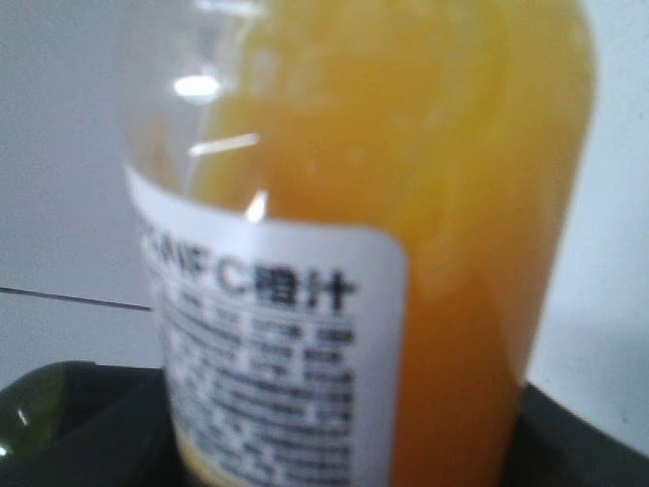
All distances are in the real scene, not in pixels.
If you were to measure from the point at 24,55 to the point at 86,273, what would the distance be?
0.145m

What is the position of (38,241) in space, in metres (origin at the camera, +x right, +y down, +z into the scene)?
(-0.190, 0.008, 0.330)

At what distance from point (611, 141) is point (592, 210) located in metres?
0.025

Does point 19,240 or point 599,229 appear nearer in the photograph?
point 599,229

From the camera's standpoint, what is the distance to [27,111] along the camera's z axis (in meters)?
0.319

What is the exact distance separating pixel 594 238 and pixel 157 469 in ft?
0.500

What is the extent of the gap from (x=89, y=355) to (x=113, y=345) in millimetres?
16

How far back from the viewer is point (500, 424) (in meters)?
0.080

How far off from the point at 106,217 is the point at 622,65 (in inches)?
12.29

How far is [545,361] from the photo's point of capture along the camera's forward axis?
0.173 meters

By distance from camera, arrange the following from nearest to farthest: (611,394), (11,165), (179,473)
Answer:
(179,473) → (611,394) → (11,165)

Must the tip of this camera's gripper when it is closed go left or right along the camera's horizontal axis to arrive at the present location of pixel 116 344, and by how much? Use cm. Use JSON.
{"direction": "left", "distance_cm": 15.0}

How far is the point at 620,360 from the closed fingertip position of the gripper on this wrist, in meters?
0.094

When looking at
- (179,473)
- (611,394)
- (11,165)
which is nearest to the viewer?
(179,473)

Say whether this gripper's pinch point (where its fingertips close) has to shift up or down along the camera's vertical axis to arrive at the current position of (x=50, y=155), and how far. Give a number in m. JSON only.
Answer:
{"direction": "up", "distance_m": 0.081}

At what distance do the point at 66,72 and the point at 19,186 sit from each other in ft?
0.262

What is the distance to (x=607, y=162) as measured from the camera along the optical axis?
17.1 centimetres

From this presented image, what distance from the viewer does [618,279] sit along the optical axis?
159mm

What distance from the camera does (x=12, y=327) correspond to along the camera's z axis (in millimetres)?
325

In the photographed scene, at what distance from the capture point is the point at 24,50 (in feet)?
1.033

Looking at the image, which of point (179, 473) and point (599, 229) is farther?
point (599, 229)

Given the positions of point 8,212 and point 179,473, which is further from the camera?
point 8,212

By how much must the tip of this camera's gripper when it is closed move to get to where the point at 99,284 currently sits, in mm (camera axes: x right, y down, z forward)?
(-161, 6, 231)

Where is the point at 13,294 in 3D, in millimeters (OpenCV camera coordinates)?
(-204, 42, 326)

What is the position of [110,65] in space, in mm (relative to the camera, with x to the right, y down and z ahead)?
(-148, -111, 341)

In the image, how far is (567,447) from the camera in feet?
0.229

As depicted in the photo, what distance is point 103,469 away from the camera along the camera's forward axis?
0.211 feet
